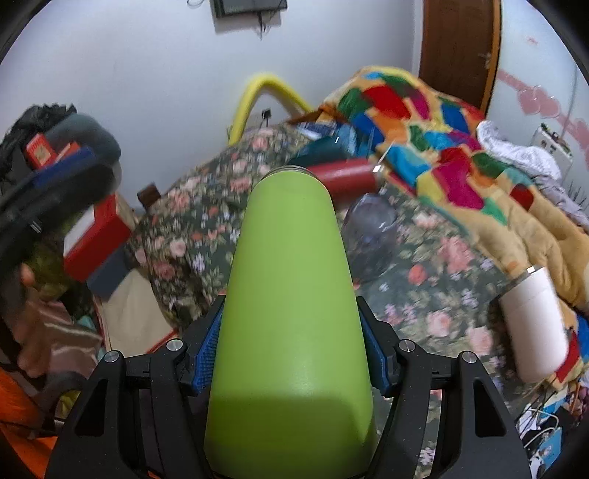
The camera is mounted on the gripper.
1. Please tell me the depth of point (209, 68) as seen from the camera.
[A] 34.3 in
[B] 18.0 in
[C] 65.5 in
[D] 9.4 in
A
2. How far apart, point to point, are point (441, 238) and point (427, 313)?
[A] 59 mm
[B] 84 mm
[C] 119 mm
C
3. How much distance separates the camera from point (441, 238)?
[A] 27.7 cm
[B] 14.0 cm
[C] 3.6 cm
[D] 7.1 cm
A
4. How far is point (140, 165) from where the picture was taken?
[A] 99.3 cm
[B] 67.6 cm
A
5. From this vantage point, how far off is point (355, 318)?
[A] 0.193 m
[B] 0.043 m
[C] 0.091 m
C
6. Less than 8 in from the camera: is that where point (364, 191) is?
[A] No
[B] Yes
A
